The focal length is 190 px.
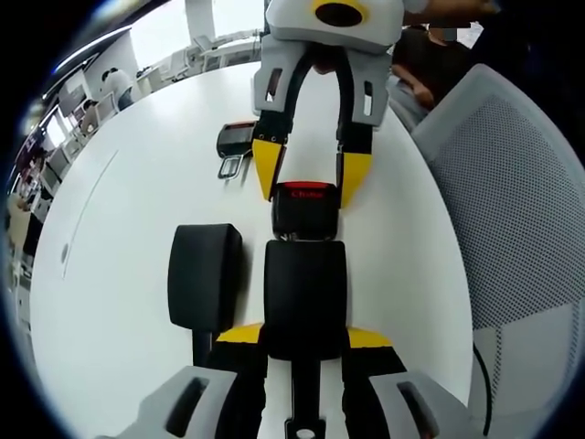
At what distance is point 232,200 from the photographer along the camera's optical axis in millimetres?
178

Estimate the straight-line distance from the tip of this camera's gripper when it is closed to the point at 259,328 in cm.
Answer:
3.3

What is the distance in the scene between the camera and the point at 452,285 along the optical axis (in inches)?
5.53

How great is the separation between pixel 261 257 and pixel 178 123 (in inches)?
11.92

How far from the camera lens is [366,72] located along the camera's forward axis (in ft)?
0.334

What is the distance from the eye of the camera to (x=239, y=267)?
0.485ft

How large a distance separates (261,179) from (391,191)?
132 mm

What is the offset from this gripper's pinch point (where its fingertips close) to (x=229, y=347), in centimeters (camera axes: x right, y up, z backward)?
(-3.7, 0.5, 4.0)

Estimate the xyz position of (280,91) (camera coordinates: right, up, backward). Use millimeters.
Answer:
(-15, 107, -116)

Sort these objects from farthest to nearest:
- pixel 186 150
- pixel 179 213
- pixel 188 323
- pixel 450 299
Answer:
pixel 186 150, pixel 179 213, pixel 450 299, pixel 188 323

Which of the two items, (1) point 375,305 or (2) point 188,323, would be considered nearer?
(2) point 188,323

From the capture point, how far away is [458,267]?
14.8 centimetres

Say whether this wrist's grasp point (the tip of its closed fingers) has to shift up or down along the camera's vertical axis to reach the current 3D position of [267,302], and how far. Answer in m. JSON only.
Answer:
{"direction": "up", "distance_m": 0.019}

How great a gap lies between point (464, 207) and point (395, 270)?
0.134 meters

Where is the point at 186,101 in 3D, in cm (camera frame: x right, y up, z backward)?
(-25.3, 29.4, -30.2)

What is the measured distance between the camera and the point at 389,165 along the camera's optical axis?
0.203 m

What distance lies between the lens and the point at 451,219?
7.41 inches

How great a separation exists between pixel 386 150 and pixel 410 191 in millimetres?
68

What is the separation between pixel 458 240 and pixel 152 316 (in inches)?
12.98

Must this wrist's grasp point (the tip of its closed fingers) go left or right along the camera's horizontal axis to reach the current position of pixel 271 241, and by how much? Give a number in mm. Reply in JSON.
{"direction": "left", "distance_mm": 22}

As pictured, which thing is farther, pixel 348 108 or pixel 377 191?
pixel 377 191

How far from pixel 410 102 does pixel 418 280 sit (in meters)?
0.978

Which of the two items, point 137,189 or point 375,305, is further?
point 137,189

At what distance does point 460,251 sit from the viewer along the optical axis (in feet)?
0.511

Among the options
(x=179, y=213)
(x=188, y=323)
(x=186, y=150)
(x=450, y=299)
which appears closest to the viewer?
(x=188, y=323)

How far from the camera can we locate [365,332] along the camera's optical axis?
0.092 m

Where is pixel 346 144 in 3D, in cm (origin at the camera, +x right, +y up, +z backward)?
(3.5, 6.7, -13.2)
